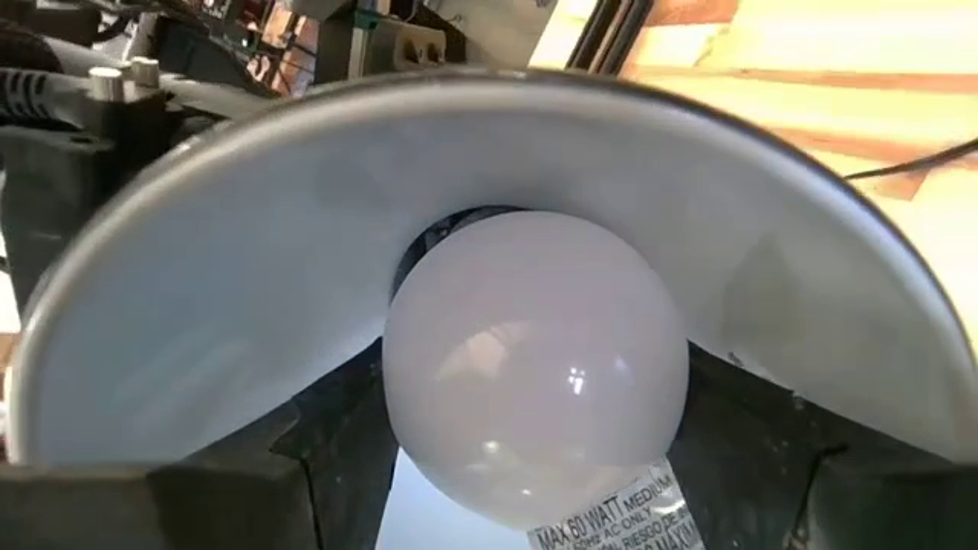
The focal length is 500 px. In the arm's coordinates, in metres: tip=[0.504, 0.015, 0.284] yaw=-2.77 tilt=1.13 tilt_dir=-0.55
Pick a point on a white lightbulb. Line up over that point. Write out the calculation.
White lightbulb: at (532, 375)
Going straight down, the gripper lands at: (918, 449)
Gap right in the image ≈ 0.023 m (measured in the arm's xy plane; from this camera angle, the point appears left of the landing spot)
Gap up in the image ≈ -0.011 m (measured in the arm's xy plane; from this camera angle, the point appears above the landing spot)
Image right, in the arm's axes = (cos(yaw), sin(yaw)) = (cos(-2.77), sin(-2.77)) = (-0.932, -0.363)
Image up, in the arm's axes = (-sin(yaw), cos(yaw)) = (0.363, -0.932)
Move = gap right × image right + gap up × image up = 0.023 × (-0.932, -0.363) + (-0.011) × (0.363, -0.932) = (-0.025, 0.002) m
Goal = tip + move = (0.504, 0.015) + (-0.025, 0.002) = (0.479, 0.017) m
Length of the move = √((-0.025)² + 0.002²) = 0.025 m
Lined up already (within 0.02 m)? 0.025 ≥ 0.02, so no
